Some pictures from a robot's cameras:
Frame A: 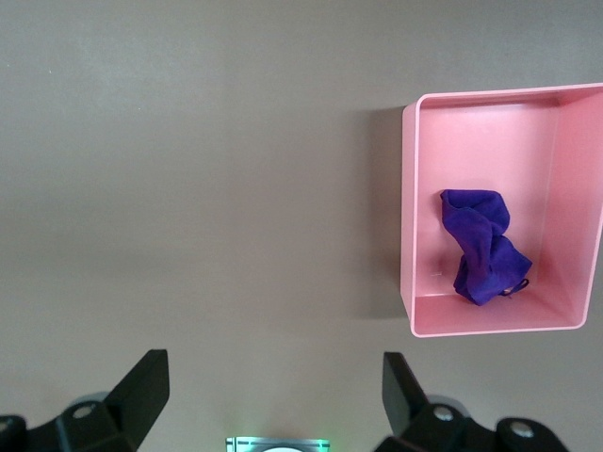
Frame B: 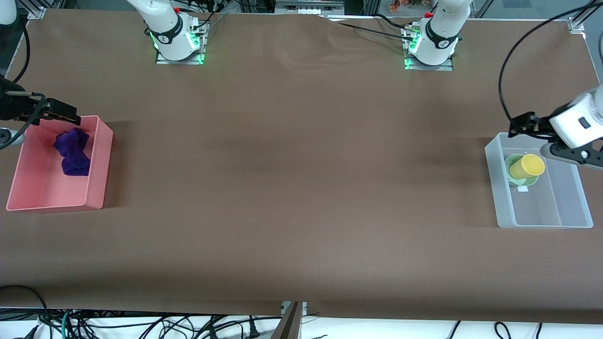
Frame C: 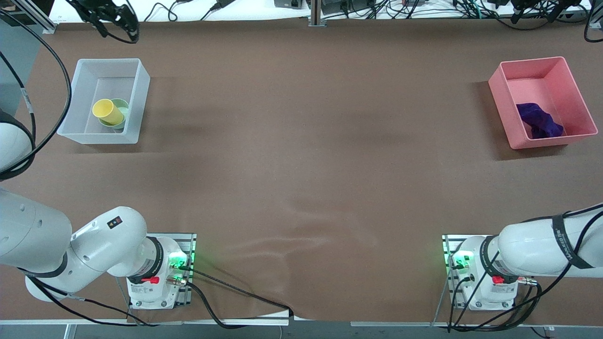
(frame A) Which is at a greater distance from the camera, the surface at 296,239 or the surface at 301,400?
surface at 301,400

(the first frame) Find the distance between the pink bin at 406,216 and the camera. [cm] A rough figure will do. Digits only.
52

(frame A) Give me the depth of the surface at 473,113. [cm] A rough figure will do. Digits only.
51

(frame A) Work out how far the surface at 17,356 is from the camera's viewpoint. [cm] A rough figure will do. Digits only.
64

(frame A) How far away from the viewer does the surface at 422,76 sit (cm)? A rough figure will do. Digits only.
50

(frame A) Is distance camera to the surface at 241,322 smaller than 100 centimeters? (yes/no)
yes

